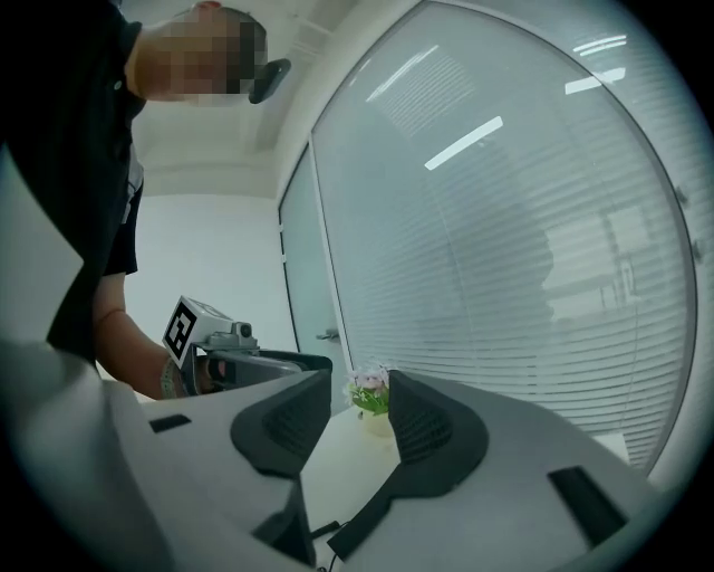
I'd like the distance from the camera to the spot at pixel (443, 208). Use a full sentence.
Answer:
Measured from the camera, the spot at pixel (443, 208) is 39 centimetres away.
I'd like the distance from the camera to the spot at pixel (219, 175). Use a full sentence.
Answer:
Measured from the camera, the spot at pixel (219, 175) is 142 centimetres away.
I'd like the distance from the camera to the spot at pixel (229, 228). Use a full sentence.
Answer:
Measured from the camera, the spot at pixel (229, 228) is 136 centimetres away.
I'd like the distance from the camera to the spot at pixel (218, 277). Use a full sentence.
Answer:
Measured from the camera, the spot at pixel (218, 277) is 124 centimetres away.
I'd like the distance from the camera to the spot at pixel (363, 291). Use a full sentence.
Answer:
Measured from the camera, the spot at pixel (363, 291) is 67 centimetres away.
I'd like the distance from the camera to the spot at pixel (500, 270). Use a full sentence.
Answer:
Measured from the camera, the spot at pixel (500, 270) is 31 centimetres away.
